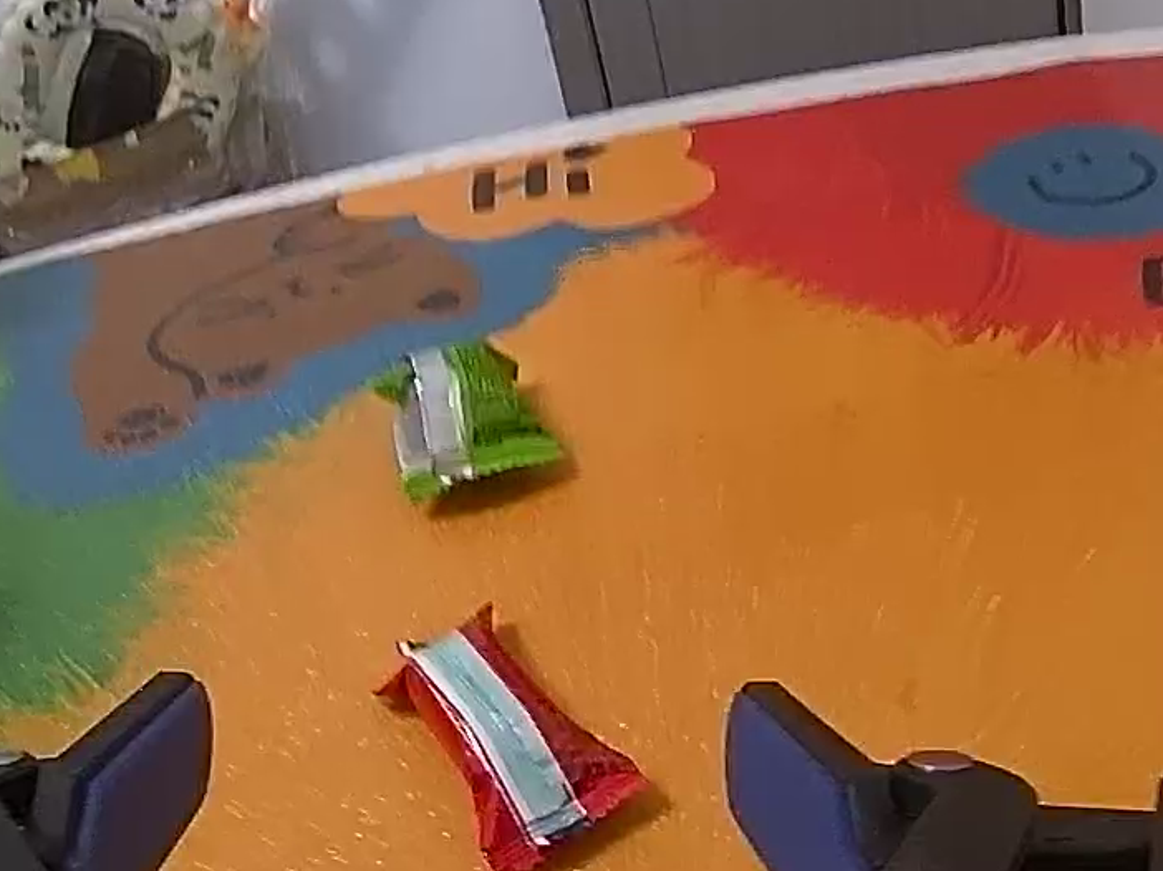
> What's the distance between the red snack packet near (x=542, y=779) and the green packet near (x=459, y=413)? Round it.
0.12 meters
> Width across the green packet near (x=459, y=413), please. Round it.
0.04 meters
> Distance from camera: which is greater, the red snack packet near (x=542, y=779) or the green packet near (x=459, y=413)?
The green packet
